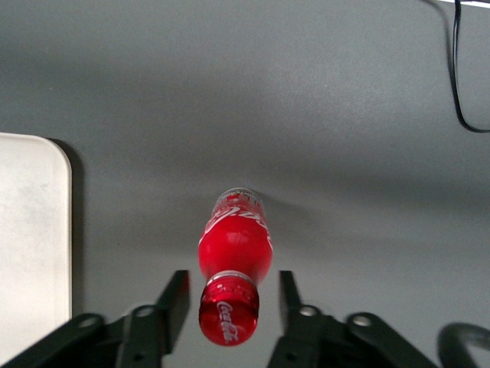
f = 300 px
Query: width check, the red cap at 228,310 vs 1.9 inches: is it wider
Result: no
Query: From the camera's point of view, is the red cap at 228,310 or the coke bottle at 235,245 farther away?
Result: coke bottle
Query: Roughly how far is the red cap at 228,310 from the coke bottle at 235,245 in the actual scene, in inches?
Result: 1.8
